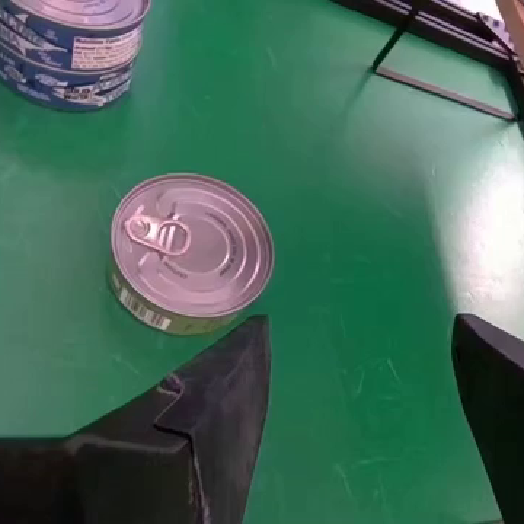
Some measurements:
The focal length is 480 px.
Does the silver-topped tin at (188,249) stretch wider than 20 cm?
no
